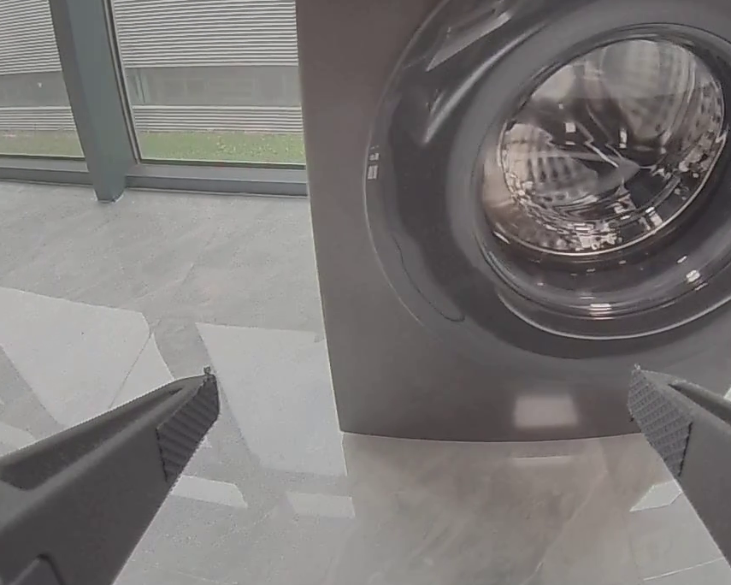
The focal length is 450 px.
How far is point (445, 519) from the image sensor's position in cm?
60.0

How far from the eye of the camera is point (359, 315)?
1.630 feet

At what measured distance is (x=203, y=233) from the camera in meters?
1.09

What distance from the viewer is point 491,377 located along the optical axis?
551 mm

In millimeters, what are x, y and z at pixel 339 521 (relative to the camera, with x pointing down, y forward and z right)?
(313, 607, -38)

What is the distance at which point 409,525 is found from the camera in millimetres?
598

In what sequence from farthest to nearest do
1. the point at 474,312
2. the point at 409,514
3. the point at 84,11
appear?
the point at 84,11
the point at 409,514
the point at 474,312

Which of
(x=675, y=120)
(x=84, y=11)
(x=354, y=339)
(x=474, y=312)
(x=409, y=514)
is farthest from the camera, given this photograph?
(x=84, y=11)

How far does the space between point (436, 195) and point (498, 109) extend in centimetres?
8.5

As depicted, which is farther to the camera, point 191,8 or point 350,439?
point 191,8

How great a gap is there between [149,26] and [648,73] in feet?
3.90

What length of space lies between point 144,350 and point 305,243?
426 millimetres

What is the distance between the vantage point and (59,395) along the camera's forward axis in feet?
2.42

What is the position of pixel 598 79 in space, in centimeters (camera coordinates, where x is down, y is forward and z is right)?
(-15.9, 29.1, 18.3)

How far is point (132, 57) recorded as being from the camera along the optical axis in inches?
41.20

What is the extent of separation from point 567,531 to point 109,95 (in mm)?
1392

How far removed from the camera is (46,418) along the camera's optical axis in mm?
703

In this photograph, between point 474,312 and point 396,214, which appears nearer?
point 396,214

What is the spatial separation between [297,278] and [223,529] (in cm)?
51.6

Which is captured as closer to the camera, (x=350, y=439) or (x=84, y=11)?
(x=350, y=439)

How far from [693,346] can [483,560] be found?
1.217 ft

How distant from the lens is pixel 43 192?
124.1 centimetres

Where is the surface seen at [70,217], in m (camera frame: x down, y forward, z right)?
(-0.163, 1.142, -0.834)
